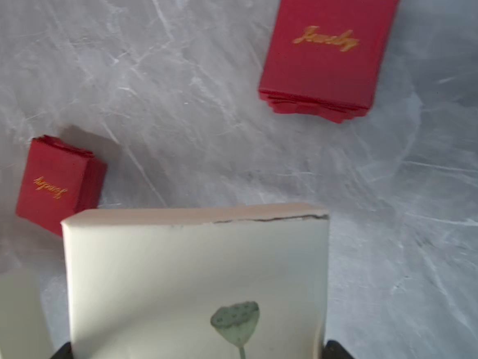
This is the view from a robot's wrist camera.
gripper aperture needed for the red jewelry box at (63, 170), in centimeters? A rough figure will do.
9 cm
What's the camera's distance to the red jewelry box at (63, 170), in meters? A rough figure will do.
0.29 m
